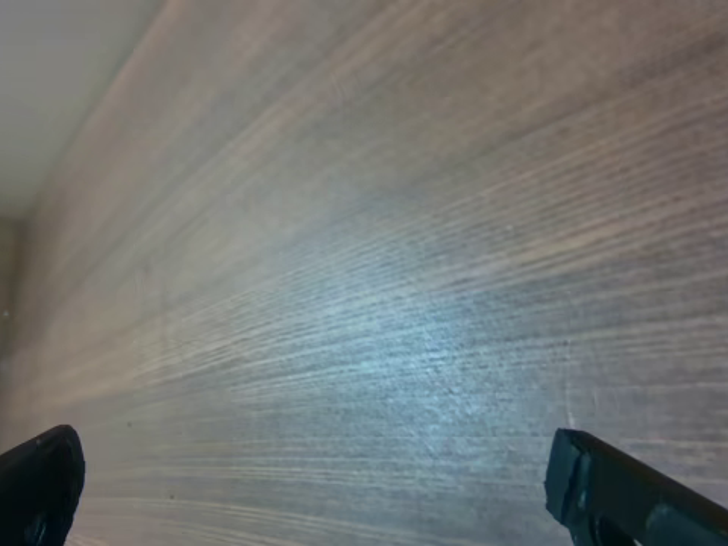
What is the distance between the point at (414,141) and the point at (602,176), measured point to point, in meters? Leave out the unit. 0.081
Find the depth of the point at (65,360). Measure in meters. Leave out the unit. 0.520
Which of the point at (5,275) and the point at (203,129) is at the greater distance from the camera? point at (5,275)
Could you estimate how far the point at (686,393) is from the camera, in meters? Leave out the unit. 0.135
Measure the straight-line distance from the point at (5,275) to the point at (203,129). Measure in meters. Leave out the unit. 0.703
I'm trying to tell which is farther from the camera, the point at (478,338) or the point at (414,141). point at (414,141)
